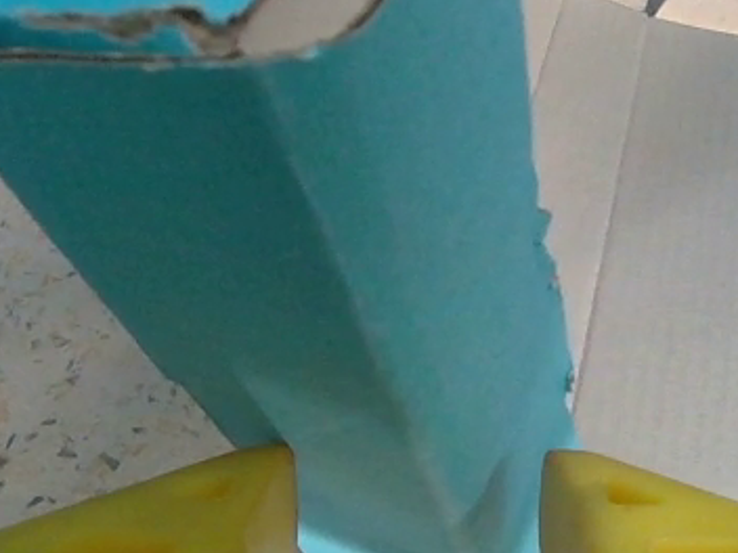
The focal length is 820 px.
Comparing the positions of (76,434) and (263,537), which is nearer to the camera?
(263,537)

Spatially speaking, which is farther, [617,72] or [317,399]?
[617,72]

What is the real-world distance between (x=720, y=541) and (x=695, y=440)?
11.3 centimetres

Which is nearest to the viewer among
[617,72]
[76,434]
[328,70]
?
[328,70]

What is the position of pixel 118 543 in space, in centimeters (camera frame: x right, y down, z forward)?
(-2.2, 2.3, 7.4)

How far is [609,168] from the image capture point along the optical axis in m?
0.223

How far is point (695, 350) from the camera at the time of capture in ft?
0.622

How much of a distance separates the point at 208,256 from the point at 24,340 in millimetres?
134

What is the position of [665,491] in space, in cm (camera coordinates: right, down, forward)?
(2.9, 2.1, 7.9)

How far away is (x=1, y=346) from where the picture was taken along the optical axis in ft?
0.591

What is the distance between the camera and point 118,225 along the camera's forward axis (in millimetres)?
63

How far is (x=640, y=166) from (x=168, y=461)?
0.477 feet

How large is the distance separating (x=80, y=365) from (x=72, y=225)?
0.399ft

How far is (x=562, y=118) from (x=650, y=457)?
103mm

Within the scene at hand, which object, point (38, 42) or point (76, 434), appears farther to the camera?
point (76, 434)

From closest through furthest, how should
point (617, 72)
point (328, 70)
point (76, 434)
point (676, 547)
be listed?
point (328, 70) < point (676, 547) < point (76, 434) < point (617, 72)

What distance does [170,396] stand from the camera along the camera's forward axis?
175 mm

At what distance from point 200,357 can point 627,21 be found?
0.736 feet

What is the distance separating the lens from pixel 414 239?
65 mm

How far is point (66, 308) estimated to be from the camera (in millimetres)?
187

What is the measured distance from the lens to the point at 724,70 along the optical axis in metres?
0.242

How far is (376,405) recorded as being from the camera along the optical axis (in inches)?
2.91

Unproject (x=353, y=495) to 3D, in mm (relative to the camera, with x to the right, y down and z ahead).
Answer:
(-2, 24, 93)
